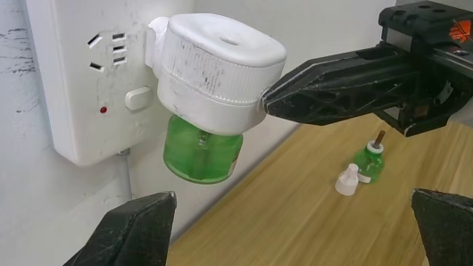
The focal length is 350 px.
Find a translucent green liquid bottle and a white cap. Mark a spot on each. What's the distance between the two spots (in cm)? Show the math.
Translucent green liquid bottle: at (202, 148), depth ≈ 17.8 cm
White cap: at (347, 179), depth ≈ 45.2 cm
Gap in the image plane ≈ 13.6 cm
Depth gap = 45.2 - 17.8 = 27.4 cm
Straight-line distance = sqrt(gap in the image plane^2 + depth gap^2) = sqrt(13.6^2 + 27.4^2) = 30.6 cm
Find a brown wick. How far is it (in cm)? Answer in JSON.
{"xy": [380, 137], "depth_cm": 44.8}
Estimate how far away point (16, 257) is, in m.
0.215
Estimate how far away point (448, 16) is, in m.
0.152
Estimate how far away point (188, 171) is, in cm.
18.7
